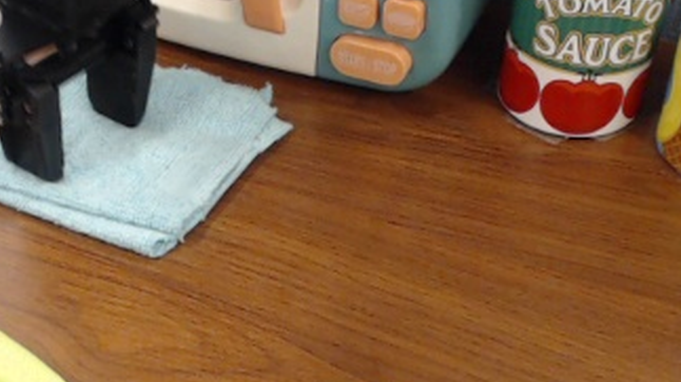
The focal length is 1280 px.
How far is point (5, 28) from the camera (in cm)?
51.0
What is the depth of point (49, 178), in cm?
54.3
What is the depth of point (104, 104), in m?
0.588
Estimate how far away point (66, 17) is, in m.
0.509
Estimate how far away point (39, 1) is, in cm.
51.3
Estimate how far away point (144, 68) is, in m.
0.563
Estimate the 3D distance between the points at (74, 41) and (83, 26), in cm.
2.6
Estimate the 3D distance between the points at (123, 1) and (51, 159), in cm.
7.2
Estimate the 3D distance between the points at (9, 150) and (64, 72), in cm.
4.2
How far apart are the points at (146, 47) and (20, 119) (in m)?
0.072
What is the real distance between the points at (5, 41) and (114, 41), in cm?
6.2
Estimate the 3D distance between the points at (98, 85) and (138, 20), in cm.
4.4
